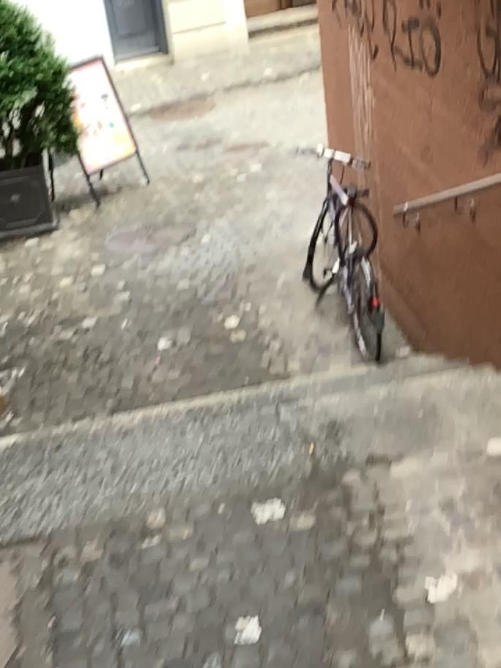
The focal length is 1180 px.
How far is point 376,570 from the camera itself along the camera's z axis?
3.69 meters

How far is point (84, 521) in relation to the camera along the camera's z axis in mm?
4157

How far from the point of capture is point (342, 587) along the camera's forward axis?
3.64 metres

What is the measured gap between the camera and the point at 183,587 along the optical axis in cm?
376

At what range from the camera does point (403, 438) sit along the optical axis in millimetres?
4414

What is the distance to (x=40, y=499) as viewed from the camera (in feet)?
14.4

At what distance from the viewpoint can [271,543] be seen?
3916 millimetres

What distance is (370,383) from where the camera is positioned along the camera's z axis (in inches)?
195
